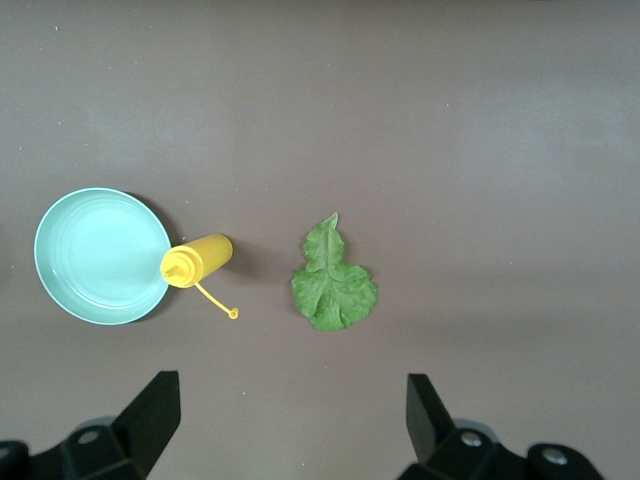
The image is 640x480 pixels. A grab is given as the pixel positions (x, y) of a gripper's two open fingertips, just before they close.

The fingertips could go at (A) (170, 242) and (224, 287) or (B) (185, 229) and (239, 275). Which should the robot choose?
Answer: A

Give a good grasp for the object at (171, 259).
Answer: [[154, 270], [224, 267]]

